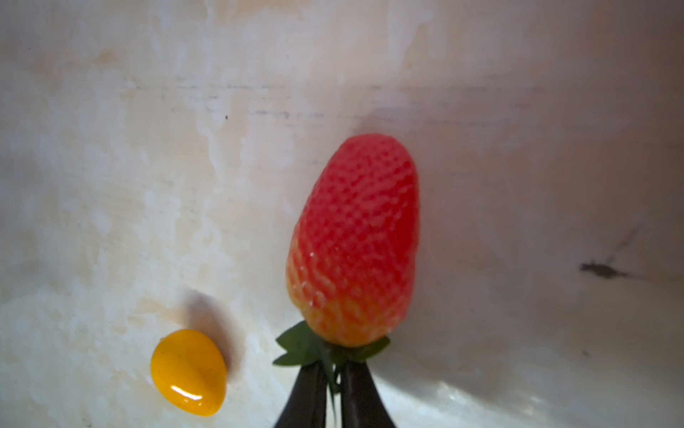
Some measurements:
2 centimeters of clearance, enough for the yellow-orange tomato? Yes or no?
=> No.
